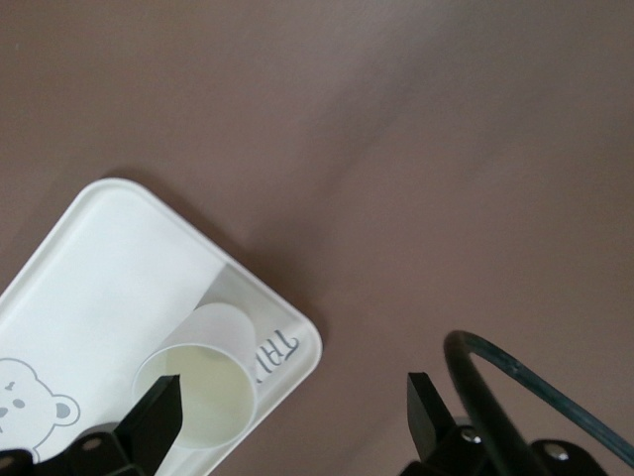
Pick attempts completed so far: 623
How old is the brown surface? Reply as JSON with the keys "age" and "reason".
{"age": null, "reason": "The photo can't show how old the surface is."}

Need depth of the spot at pixel x=544, y=261 from the camera.
317 mm.

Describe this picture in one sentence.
A white cup sits on a white tray with a cartoon bear drawing, on a plain brown surface, with black gripper parts and a dark cable at the bottom edge.

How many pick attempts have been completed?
623 pick attempts

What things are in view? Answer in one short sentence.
There is a white cup, a white tray, black gripper parts and a dark cable on or above a brown surface.

